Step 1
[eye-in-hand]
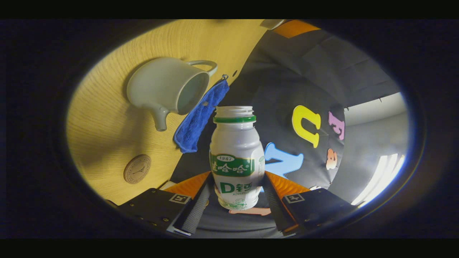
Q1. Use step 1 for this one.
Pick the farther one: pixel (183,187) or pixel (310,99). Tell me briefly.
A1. Farther: pixel (310,99)

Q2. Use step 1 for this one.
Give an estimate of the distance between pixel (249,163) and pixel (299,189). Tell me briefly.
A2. Approximately 2.6 inches.

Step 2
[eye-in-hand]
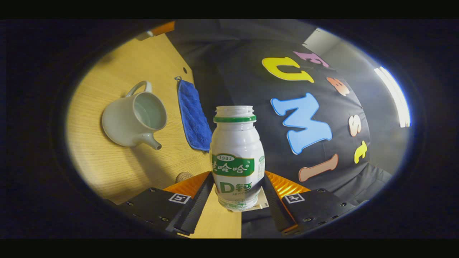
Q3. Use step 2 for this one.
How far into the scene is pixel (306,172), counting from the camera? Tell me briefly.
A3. Around 18.9 inches.

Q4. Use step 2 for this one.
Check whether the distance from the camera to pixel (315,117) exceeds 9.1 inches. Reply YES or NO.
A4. YES.

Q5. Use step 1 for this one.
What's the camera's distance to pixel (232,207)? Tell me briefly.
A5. Estimated at 4.8 inches.

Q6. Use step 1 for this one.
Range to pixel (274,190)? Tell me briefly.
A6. The camera is 3.5 inches from pixel (274,190).

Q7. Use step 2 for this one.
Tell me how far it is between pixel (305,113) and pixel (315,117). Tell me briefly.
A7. Roughly 3.3 inches in a straight line.

